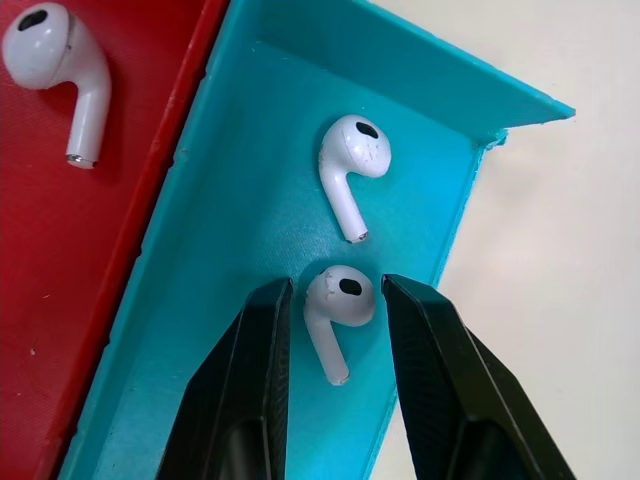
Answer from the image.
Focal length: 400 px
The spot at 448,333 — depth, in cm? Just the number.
7.0
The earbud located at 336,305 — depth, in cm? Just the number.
10.7
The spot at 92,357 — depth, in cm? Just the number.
8.4
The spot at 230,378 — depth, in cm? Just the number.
6.4
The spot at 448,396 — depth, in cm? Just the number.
6.3
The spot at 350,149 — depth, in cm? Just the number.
10.2
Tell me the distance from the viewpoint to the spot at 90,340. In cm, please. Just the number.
8.5
